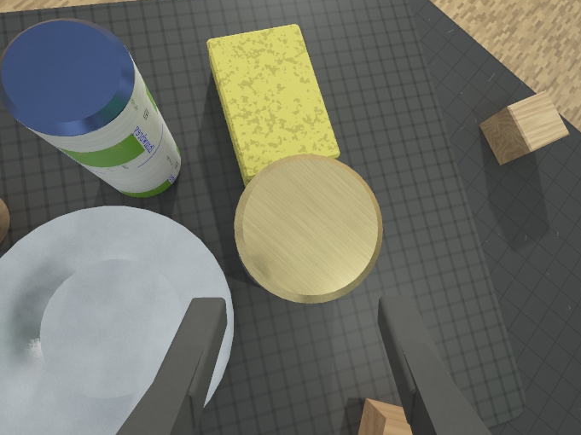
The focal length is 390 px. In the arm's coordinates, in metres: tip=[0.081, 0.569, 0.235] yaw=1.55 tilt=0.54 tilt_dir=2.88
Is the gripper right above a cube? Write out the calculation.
Cube: pixel (523, 127)
Where the gripper would land: (267, 290)
Error right in the image ≈ 0.194 m
Error up in the image ≈ 0.122 m
Image right, in the arm's axes = (cos(yaw), sin(yaw)) = (cos(1.55), sin(1.55)) = (0.021, 1.000)
Image up, in the arm's axes = (-sin(yaw), cos(yaw)) = (-1.000, 0.021)
Move = error right × image right + error up × image up = 0.194 × (0.021, 1.000) + 0.122 × (-1.000, 0.021) = (-0.118, 0.197) m
Goal = tip + move = (0.081, 0.569) + (-0.118, 0.197) = (-0.037, 0.766) m
Length of the move = √((-0.118)² + 0.197²) = 0.230 m
Lined up (within 0.02 m)? 0.230 ≥ 0.02, so no
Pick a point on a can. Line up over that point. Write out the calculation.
Can: pixel (308, 229)
Where the gripper would land: (267, 290)
Error right in the image ≈ 0.013 m
Error up in the image ≈ 0.032 m
Image right, in the arm's axes = (cos(yaw), sin(yaw)) = (cos(1.55), sin(1.55)) = (0.021, 1.000)
Image up, in the arm's axes = (-sin(yaw), cos(yaw)) = (-1.000, 0.021)
Move = error right × image right + error up × image up = 0.013 × (0.021, 1.000) + 0.032 × (-1.000, 0.021) = (-0.032, 0.014) m
Goal = tip + move = (0.081, 0.569) + (-0.032, 0.014) = (0.049, 0.583) m
Length of the move = √((-0.032)² + 0.014²) = 0.035 m
Lined up before the move (within 0.02 m)? 0.035 ≥ 0.02, so no
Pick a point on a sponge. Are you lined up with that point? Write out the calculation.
Sponge: pixel (270, 98)
Where the gripper would land: (267, 290)
Error right in the image ≈ -0.002 m
Error up in the image ≈ 0.132 m
Image right, in the arm's axes = (cos(yaw), sin(yaw)) = (cos(1.55), sin(1.55)) = (0.021, 1.000)
Image up, in the arm's axes = (-sin(yaw), cos(yaw)) = (-1.000, 0.021)
Move = error right × image right + error up × image up = -0.002 × (0.021, 1.000) + 0.132 × (-1.000, 0.021) = (-0.132, 0.001) m
Goal = tip + move = (0.081, 0.569) + (-0.132, 0.001) = (-0.051, 0.570) m
Length of the move = √((-0.132)² + 0.001²) = 0.132 m
Lined up (within 0.02 m)? 0.132 ≥ 0.02, so no
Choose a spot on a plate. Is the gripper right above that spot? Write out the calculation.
Plate: pixel (96, 316)
Where the gripper would land: (267, 290)
Error right in the image ≈ -0.114 m
Error up in the image ≈ -0.016 m
Image right, in the arm's axes = (cos(yaw), sin(yaw)) = (cos(1.55), sin(1.55)) = (0.021, 1.000)
Image up, in the arm's axes = (-sin(yaw), cos(yaw)) = (-1.000, 0.021)
Move = error right × image right + error up × image up = -0.114 × (0.021, 1.000) + (-0.016) × (-1.000, 0.021) = (0.014, -0.114) m
Goal = tip + move = (0.081, 0.569) + (0.014, -0.114) = (0.095, 0.455) m
Length of the move = √(0.014² + (-0.114)²) = 0.115 m
Lined up (within 0.02 m)? 0.115 ≥ 0.02, so no
